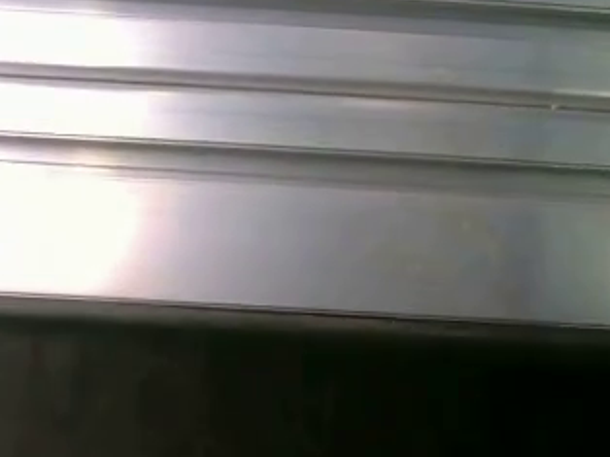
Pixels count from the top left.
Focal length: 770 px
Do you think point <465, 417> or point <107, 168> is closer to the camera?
Point <465, 417> is closer to the camera.
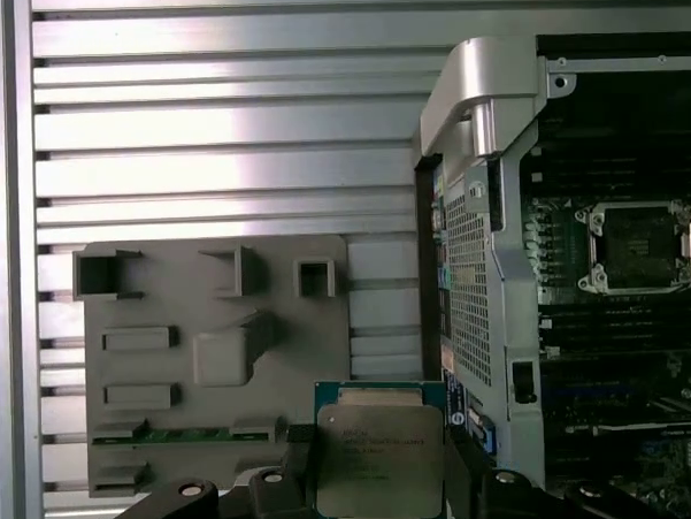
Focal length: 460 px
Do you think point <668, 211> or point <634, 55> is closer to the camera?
Point <634, 55> is closer to the camera.
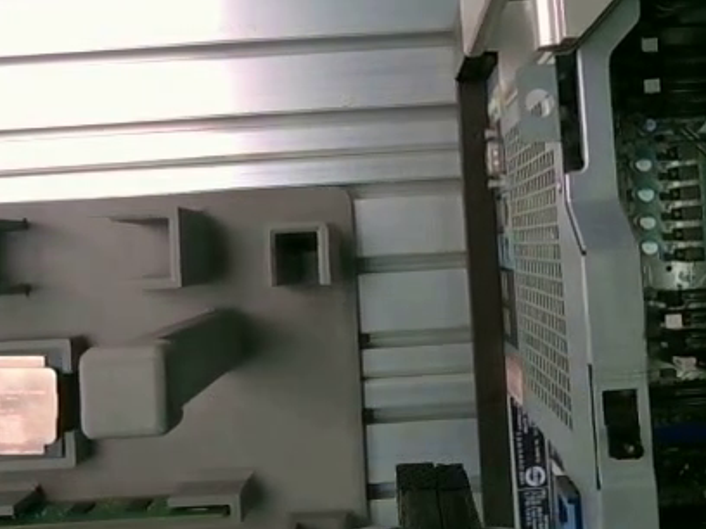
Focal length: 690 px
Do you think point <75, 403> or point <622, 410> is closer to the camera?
Point <622, 410> is closer to the camera.
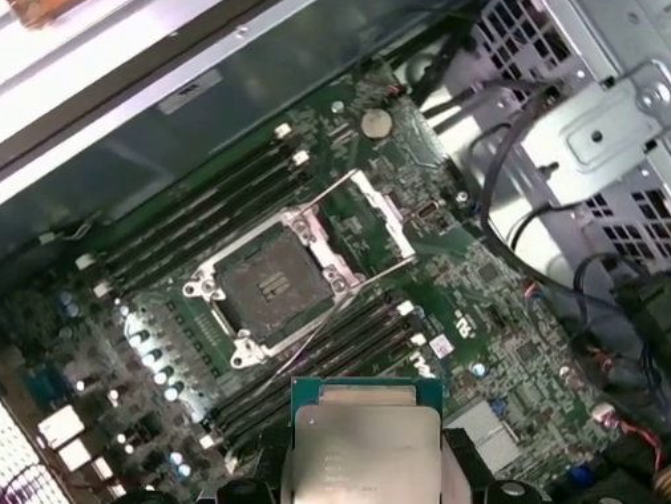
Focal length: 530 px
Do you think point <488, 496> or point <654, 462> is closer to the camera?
Point <488, 496> is closer to the camera.
